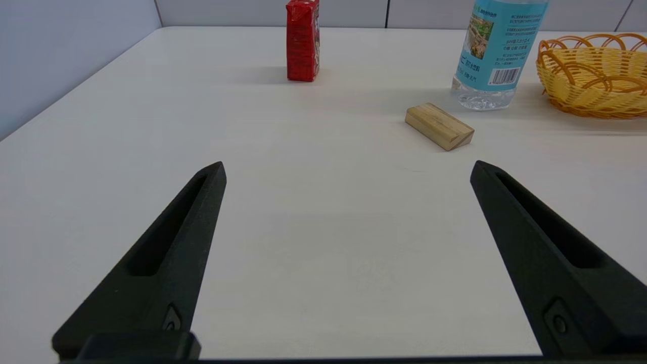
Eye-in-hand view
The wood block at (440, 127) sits 0.302m from the camera.
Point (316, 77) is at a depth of 0.422m.
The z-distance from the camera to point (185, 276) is 0.081m.
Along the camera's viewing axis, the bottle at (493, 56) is 0.319m out.
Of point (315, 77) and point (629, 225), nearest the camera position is point (629, 225).
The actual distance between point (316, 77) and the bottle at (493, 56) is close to 0.206m.
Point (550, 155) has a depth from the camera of 0.295m.
